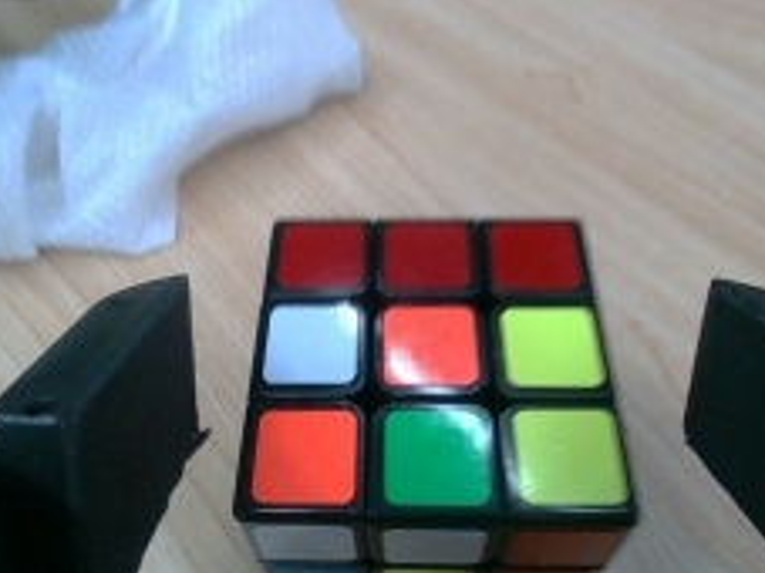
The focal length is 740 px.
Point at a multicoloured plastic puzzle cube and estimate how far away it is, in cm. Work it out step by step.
Pixel: (433, 507)
Endpoints: (246, 423), (616, 416)
Apparent span = sqrt((616 - 246)^2 + (423 - 416)^2) = 370 px
Actual span: about 4.5 cm
Depth = focal length * actual span / apparent span = 740 * 4.5 / 370 = 9.0 cm
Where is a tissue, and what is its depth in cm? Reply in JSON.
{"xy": [75, 123], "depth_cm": 20.2}
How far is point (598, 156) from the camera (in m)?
0.220
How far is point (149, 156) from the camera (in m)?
0.201
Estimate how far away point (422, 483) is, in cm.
8.5
